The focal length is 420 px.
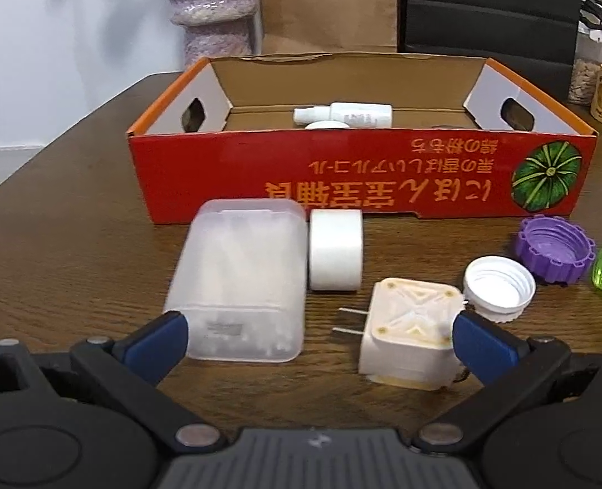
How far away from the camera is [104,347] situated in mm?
97

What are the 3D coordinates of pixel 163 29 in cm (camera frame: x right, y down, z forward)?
(-25.4, -38.0, 64.8)

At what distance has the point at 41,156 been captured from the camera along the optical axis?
0.41m

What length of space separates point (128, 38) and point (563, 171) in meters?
0.74

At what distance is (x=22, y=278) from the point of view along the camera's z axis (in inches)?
9.76

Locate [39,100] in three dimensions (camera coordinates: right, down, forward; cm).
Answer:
(-60.0, -31.2, 76.8)

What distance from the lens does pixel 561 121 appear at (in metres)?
0.28

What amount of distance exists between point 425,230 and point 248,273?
13.7 centimetres

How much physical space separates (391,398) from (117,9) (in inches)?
30.61

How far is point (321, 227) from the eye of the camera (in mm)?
211

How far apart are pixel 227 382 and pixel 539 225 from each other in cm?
21.3

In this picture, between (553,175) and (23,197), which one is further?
(23,197)

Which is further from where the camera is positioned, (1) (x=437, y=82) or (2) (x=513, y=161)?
(1) (x=437, y=82)

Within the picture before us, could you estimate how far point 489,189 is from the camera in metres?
0.27

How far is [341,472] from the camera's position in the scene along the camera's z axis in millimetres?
53

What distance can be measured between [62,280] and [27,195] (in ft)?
0.52

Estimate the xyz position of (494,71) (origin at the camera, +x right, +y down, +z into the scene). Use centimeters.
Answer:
(21.5, -19.0, 39.7)

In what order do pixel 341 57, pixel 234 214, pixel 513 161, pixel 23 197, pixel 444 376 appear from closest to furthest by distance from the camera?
1. pixel 444 376
2. pixel 234 214
3. pixel 513 161
4. pixel 23 197
5. pixel 341 57

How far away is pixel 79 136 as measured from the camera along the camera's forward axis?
0.45 meters

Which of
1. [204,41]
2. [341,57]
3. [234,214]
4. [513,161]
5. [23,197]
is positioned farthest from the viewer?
[204,41]

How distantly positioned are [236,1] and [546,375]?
592mm

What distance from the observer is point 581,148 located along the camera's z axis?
243 millimetres

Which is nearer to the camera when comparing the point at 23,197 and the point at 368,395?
the point at 368,395
